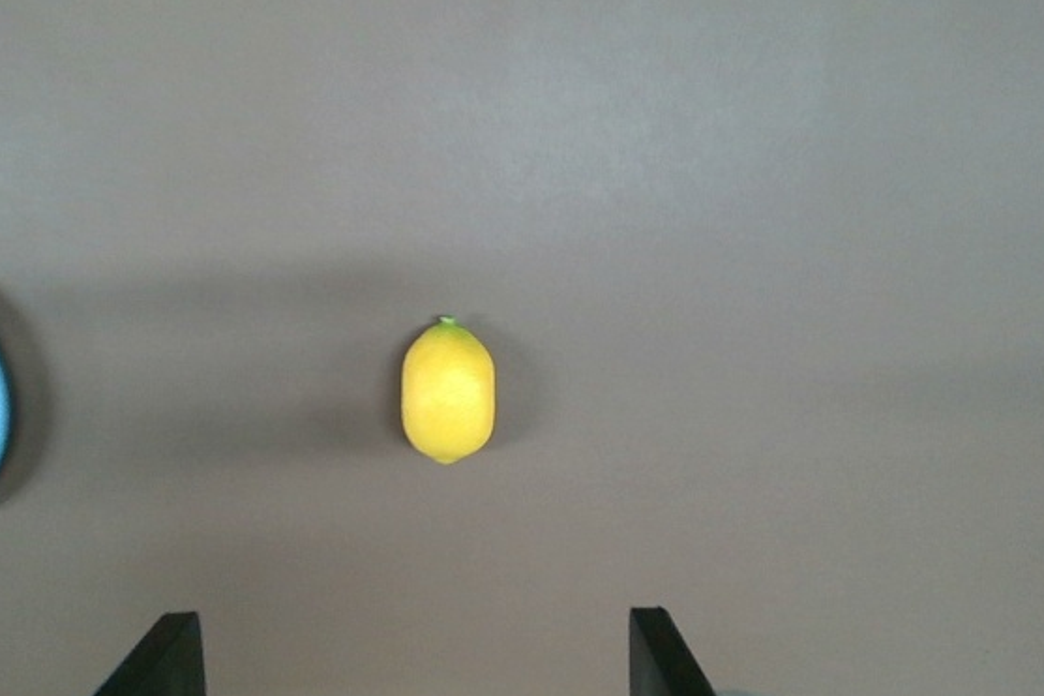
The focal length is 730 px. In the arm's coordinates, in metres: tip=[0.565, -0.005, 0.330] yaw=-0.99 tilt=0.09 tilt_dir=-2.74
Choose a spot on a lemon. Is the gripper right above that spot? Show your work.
Lemon: pixel (448, 394)
Where the gripper would land: (450, 362)
Gap right in the image ~ -0.002 m
Gap up in the image ~ -0.019 m
Image right, in the arm's axes = (cos(yaw), sin(yaw)) = (cos(-0.99), sin(-0.99)) = (0.549, -0.836)
Image up, in the arm's axes = (-sin(yaw), cos(yaw)) = (0.836, 0.549)
Move = gap right * image right + gap up * image up = -0.002 * (0.549, -0.836) + (-0.019) * (0.836, 0.549) = (-0.017, -0.009) m
Goal = tip + move = (0.565, -0.005) + (-0.017, -0.009) = (0.548, -0.014) m
Distance to move = sqrt((-0.017)**2 + (-0.009)**2) = 0.019 m
Lined up (within 0.02 m)? 0.019 < 0.02, so yes
